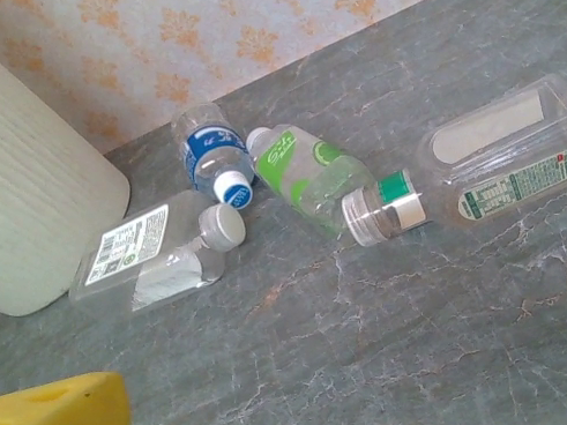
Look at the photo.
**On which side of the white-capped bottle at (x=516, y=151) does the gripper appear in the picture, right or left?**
left

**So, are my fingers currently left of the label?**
yes

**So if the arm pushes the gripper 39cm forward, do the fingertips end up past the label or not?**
yes

